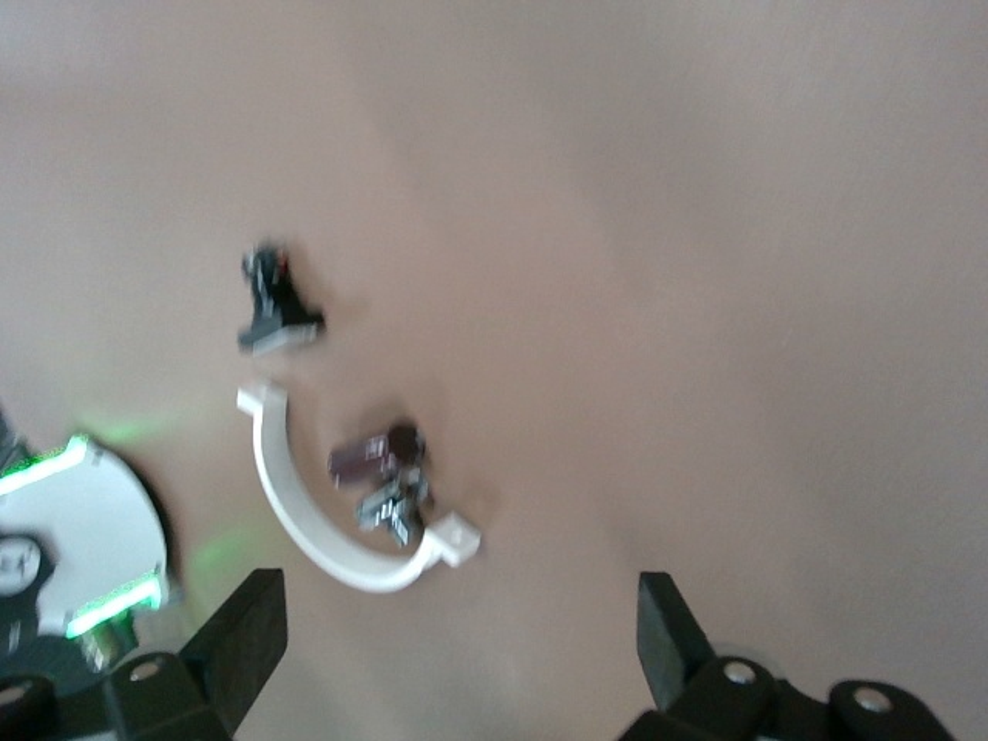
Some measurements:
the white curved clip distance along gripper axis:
18 cm
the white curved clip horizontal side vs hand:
Left
